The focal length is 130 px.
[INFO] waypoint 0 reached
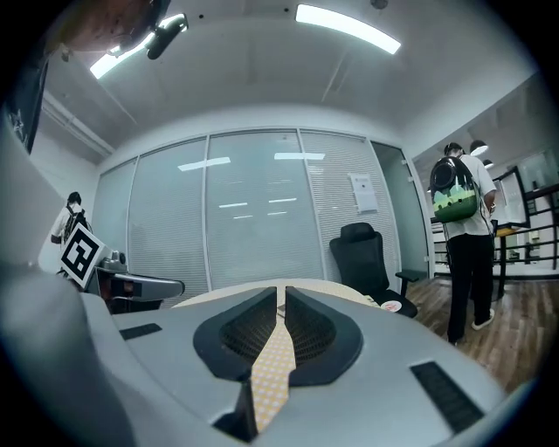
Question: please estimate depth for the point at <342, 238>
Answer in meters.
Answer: Around 1.15 m.

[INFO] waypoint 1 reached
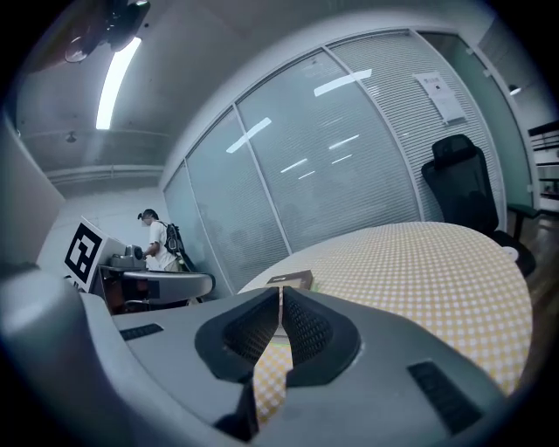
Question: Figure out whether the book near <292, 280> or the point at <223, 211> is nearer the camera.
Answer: The book near <292, 280>.

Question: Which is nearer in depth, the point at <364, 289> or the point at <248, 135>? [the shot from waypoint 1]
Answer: The point at <364, 289>.

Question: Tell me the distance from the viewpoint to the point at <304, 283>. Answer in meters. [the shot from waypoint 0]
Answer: Around 0.84 m.

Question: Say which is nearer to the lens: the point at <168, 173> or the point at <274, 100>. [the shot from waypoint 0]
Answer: The point at <168, 173>.

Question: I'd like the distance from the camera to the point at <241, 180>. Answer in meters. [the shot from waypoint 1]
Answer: Around 1.25 m.

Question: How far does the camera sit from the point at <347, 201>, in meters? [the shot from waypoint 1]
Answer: Around 0.90 m.

